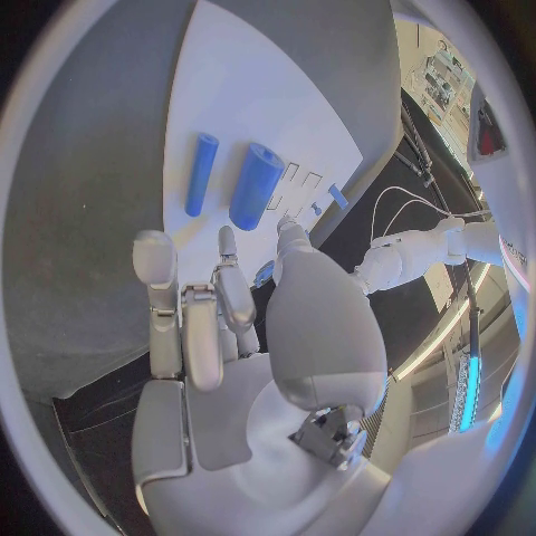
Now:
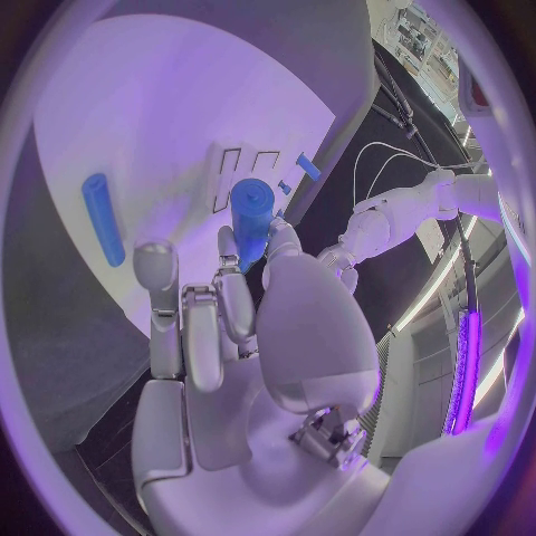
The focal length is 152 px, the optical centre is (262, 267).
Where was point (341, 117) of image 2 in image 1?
[367, 159]
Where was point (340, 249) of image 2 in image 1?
[355, 278]
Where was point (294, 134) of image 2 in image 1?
[331, 166]
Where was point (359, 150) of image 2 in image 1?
[379, 192]
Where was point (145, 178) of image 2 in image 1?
[235, 159]
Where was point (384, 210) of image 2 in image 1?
[398, 248]
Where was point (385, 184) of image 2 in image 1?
[401, 226]
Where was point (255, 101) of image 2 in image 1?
[313, 133]
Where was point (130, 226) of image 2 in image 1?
[210, 190]
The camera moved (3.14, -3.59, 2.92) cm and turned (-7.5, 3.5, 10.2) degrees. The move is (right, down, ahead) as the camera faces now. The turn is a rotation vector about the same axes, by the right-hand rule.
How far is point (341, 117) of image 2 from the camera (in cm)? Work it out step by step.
Match in image 1: (367, 159)
Lens distortion: too large to triangulate
Depth by eye ≈ 25.9 cm
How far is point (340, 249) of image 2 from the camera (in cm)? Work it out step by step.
Match in image 1: (355, 278)
Lens distortion: too large to triangulate
Depth by eye ≈ 31.4 cm
